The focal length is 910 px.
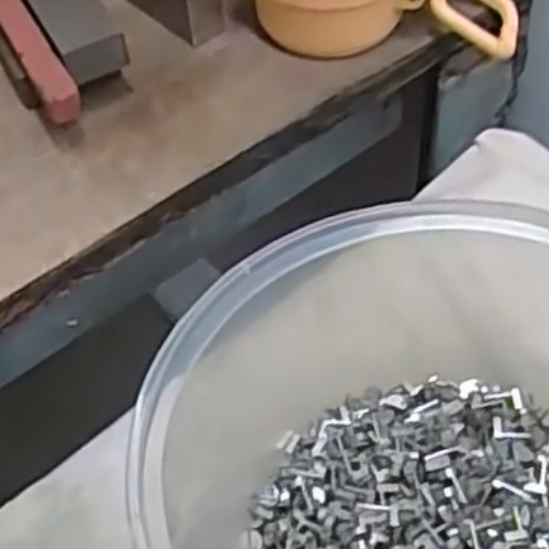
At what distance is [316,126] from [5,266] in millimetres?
125

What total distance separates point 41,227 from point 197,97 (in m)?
0.079

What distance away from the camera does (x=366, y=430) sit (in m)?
0.261

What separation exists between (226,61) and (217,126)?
0.114 feet

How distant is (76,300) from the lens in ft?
1.126

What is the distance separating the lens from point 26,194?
1.062 ft

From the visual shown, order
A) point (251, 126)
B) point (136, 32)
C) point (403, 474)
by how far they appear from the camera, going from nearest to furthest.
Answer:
point (403, 474) < point (251, 126) < point (136, 32)

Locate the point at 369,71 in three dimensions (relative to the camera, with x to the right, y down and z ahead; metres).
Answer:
(0.036, -0.076, 0.345)

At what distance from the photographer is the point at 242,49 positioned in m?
0.357

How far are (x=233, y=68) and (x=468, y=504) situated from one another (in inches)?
7.47

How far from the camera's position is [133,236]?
1.028 feet

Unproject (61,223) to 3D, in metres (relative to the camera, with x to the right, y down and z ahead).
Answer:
(-0.074, -0.018, 0.315)

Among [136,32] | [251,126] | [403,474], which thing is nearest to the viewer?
[403,474]

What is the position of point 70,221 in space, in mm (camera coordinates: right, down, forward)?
(-71, -18, 314)

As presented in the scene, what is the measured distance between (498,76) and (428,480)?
0.214 m

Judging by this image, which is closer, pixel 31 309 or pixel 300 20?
pixel 31 309

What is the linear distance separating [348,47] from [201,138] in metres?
0.069

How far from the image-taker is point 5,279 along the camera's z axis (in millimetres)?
296

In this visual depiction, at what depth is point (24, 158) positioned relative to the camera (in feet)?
1.099

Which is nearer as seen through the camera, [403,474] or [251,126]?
[403,474]

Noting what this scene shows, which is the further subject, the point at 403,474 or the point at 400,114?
the point at 400,114

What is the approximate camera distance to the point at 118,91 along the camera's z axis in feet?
1.162

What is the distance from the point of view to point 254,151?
33.0cm
